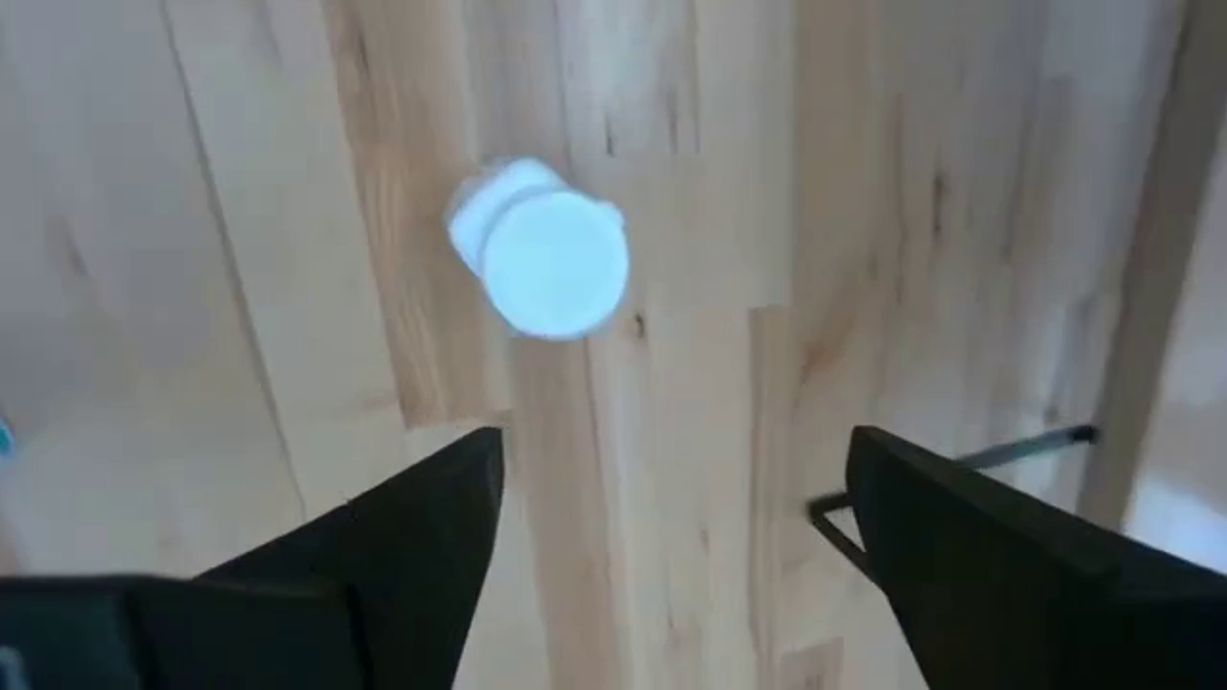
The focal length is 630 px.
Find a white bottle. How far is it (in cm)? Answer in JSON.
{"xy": [539, 236], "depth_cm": 15.4}
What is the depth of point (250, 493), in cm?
23.4
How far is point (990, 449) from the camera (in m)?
0.360
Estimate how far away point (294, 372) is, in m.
0.226
